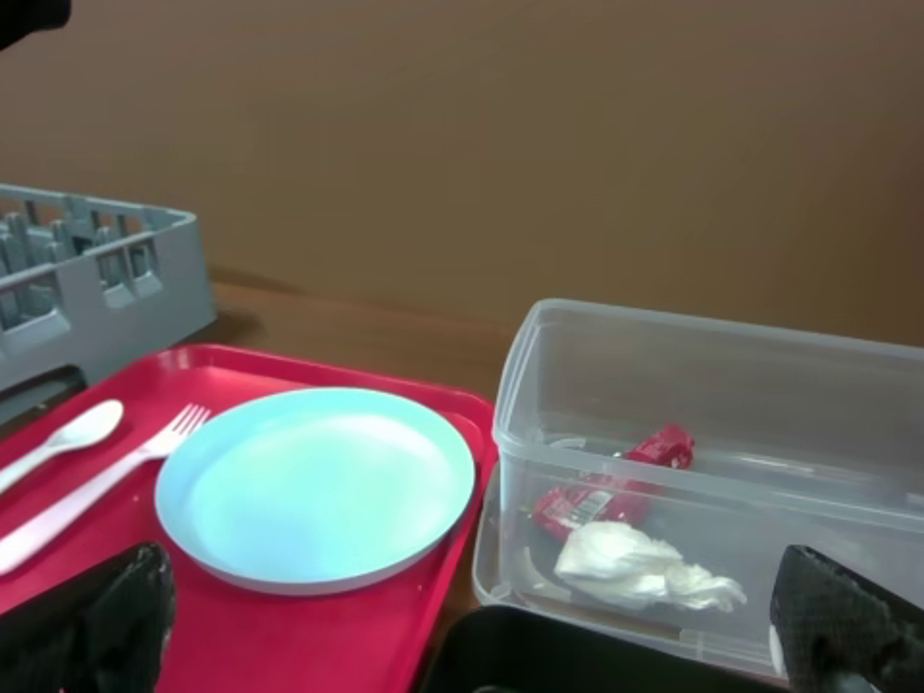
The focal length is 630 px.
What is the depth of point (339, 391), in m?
0.458
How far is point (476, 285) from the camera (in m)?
0.637
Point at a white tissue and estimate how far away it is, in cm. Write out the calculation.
Location: (622, 566)
Opposite edges: (568, 541), (711, 607)
Apparent span = √((711 - 568)² + (607 - 541)²) = 157 px
Physical span ≈ 7.1 cm
Depth = focal length · physical span / apparent span = 630 · 7.1 / 157 = 28.5 cm
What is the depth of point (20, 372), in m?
0.422
